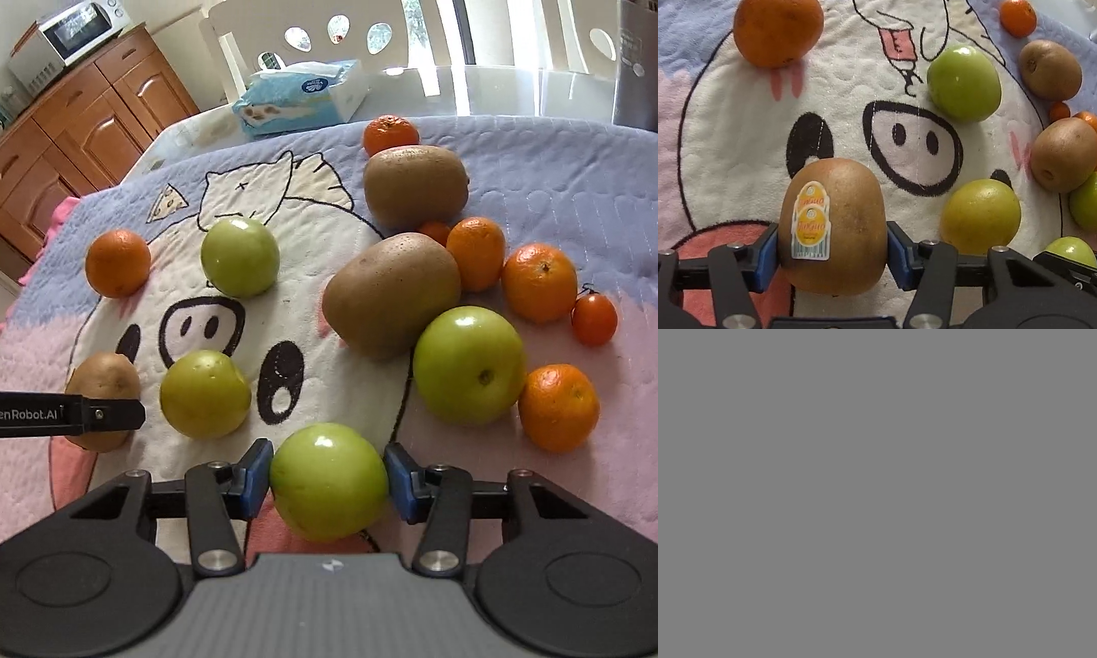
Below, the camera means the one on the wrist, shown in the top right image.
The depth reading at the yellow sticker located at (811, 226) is 12 centimetres.
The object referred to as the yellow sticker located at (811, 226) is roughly 3 centimetres long.
